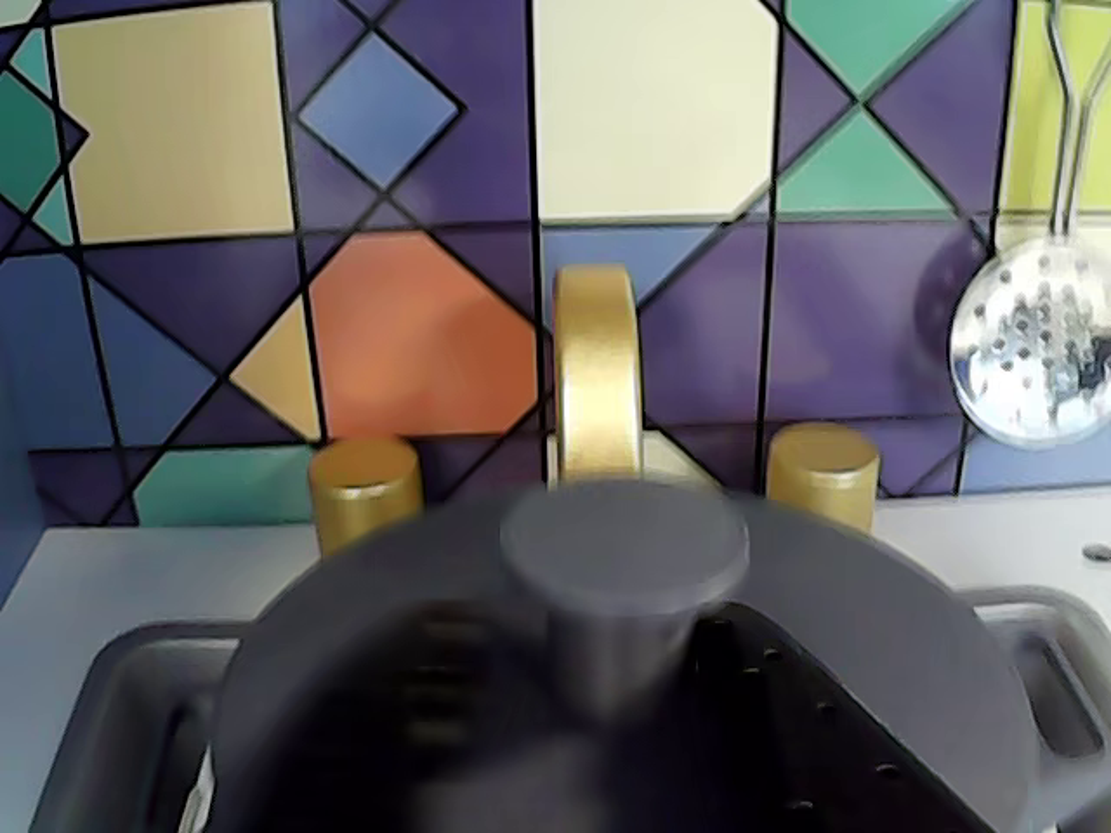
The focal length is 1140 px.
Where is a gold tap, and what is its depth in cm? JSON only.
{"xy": [594, 373], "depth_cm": 22.8}
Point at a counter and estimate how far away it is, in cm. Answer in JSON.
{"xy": [122, 582], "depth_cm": 32.5}
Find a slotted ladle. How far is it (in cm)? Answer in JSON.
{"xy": [1033, 339], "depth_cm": 28.7}
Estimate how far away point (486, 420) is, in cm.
32.2
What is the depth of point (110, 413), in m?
0.33
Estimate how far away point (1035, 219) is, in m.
0.30
